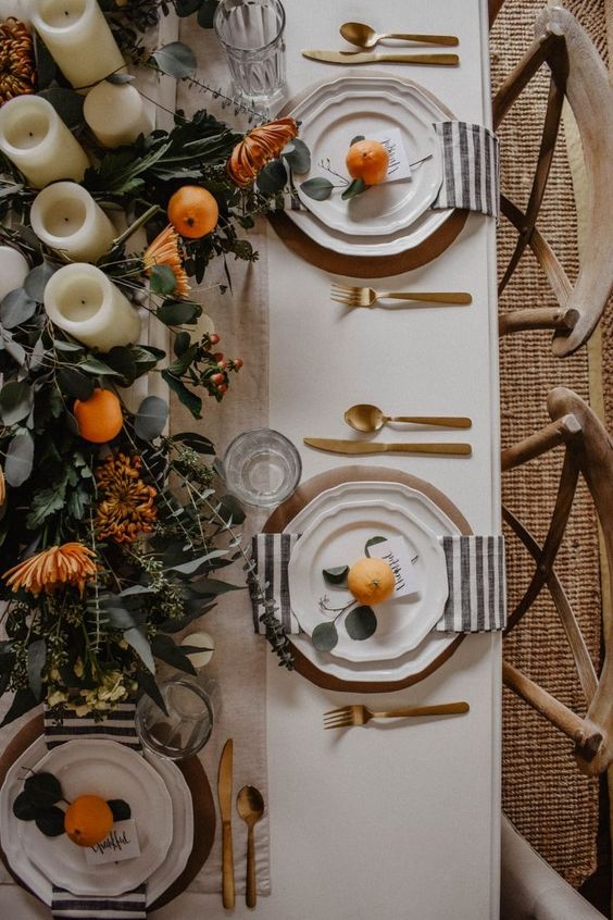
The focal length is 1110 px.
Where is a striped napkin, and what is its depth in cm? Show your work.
Pixel: (461, 575)
Edge pixels: (252, 577), (504, 586)
Span in the image = √((504 − 252)² + (586 − 577)²) = 252 px
Physical span ≈ 34.7 cm
Depth = focal length × physical span ÷ span in the image = 1110 × 34.7 ÷ 252 = 152.8 cm
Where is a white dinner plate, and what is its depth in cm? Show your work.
Pixel: (432, 638)
Edge pixels: (375, 482), (377, 682)
Span in the image = √((377 − 375)² + (682 − 482)²) = 200 px
Physical span ≈ 27.5 cm
Depth = focal length × physical span ÷ span in the image = 1110 × 27.5 ÷ 200 = 152.6 cm
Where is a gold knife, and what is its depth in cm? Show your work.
Pixel: (226, 823)
Edge pixels: (228, 738), (228, 908)
Span in the image = 908 − 738 = 170 px
Physical span ≈ 22.9 cm
Depth = focal length × physical span ÷ span in the image = 1110 × 22.9 ÷ 170 = 149.5 cm
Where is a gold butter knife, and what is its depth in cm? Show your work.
Pixel: (387, 448)
Edge pixels: (304, 442), (470, 450)
Span in the image = √((470 − 304)² + (450 − 442)²) = 166 px
Physical span ≈ 23.2 cm
Depth = focal length × physical span ÷ span in the image = 1110 × 23.2 ÷ 166 = 155.1 cm
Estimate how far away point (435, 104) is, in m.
1.580
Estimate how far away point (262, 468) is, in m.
1.550
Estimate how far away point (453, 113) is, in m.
1.598
